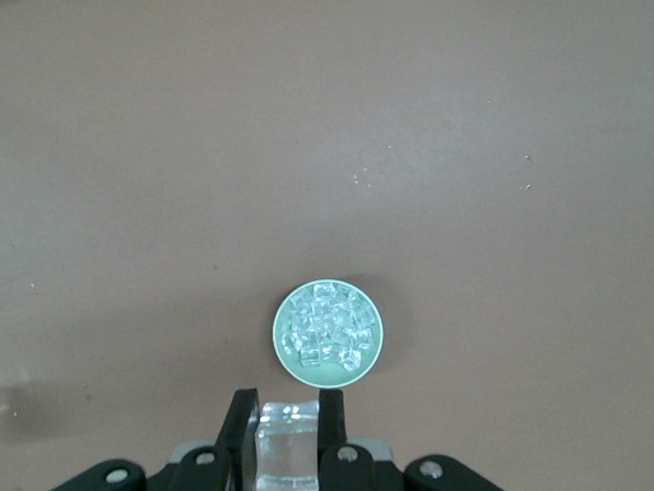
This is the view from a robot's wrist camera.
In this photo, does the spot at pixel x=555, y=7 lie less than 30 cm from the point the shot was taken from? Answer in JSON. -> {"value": false}
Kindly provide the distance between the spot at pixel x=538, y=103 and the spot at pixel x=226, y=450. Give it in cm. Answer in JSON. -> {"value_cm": 63.1}
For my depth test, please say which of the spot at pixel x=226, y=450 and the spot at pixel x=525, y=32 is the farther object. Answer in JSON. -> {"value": "spot at pixel x=525, y=32"}
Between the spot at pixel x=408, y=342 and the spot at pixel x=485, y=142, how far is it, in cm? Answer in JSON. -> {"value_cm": 27.8}
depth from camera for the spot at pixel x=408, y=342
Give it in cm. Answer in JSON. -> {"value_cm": 65.4}
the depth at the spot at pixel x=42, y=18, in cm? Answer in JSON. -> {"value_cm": 63.0}
